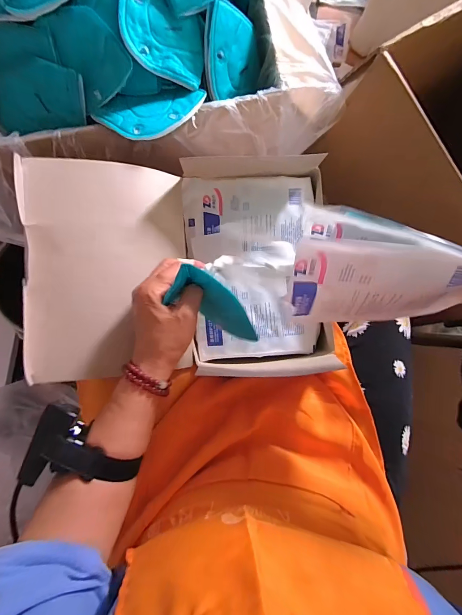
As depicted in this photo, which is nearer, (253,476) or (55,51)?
(253,476)

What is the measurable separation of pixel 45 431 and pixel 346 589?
27.3cm

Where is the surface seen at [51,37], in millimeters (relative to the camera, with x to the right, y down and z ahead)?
(-217, -328, 381)

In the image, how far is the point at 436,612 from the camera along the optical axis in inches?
9.02

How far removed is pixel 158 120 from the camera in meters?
0.388

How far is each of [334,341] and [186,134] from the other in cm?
33.9

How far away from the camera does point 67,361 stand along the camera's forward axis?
361 mm

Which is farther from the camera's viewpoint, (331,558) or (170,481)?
(170,481)

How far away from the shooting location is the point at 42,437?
0.287 metres

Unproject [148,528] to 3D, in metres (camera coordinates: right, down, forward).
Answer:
(-0.093, 0.249, 0.355)

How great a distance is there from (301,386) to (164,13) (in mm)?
496

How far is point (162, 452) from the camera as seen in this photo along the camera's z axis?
38.2cm

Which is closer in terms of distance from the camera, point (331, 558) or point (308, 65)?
point (331, 558)

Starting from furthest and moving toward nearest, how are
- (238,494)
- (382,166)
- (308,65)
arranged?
1. (382,166)
2. (308,65)
3. (238,494)

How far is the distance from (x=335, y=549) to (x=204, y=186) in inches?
16.94

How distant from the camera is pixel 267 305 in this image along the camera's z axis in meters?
0.459

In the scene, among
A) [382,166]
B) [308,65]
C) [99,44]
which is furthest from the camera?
[382,166]

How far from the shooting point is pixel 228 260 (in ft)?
1.100

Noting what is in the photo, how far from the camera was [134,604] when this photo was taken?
0.717 feet

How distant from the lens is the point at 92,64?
391mm

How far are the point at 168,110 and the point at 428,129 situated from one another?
342 mm

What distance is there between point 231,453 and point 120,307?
0.226m

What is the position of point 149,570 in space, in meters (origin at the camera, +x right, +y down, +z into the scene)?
(-0.064, 0.206, 0.247)
